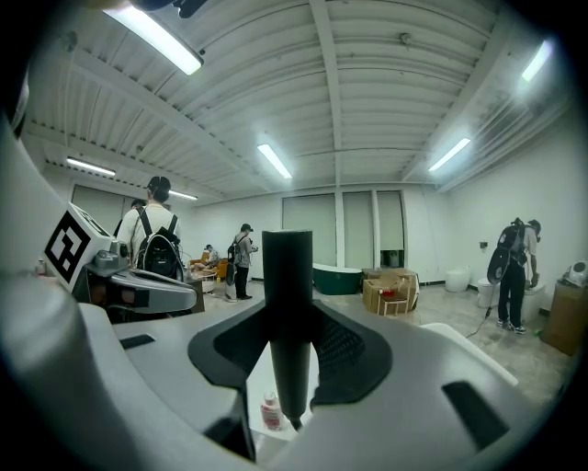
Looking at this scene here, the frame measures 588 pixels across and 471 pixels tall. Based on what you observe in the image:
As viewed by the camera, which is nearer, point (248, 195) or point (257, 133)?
point (257, 133)

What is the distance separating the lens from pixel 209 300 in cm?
250.1

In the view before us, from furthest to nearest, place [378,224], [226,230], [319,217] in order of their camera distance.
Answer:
1. [226,230]
2. [319,217]
3. [378,224]

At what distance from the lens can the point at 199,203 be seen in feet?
16.143

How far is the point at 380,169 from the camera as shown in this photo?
9.334 feet

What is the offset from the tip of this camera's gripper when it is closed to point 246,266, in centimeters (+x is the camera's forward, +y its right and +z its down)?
(262.0, -96.8, 63.3)

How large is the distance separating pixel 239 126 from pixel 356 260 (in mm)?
3803

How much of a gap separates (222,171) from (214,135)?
1.330 meters

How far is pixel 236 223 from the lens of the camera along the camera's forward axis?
448.5cm

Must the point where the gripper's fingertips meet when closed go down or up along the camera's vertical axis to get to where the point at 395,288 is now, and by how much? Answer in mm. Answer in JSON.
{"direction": "down", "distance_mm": 807}

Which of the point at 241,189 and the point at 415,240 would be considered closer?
the point at 415,240

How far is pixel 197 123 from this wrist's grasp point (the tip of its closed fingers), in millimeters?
2565

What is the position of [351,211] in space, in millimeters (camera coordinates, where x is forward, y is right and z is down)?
(3566, 1545, -589)

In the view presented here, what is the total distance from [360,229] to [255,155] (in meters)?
3.060

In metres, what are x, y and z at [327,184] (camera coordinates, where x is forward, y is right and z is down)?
(3.519, 0.886, -1.288)

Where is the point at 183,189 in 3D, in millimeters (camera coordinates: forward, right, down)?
(3576, -3480, -1349)

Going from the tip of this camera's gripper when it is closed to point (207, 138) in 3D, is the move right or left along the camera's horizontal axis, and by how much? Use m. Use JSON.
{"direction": "left", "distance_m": 1.353}

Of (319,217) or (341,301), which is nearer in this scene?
(341,301)

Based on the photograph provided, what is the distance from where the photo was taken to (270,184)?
385.9 centimetres

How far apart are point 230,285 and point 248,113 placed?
3.072 meters

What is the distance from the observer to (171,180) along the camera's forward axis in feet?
9.093

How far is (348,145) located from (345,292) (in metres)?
3.001

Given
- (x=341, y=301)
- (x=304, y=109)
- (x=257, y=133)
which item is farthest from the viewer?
(x=341, y=301)

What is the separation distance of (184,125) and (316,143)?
2087mm

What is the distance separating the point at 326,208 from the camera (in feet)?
12.416

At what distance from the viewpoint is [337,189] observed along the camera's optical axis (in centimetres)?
364.9

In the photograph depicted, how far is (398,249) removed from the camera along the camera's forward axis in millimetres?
3146
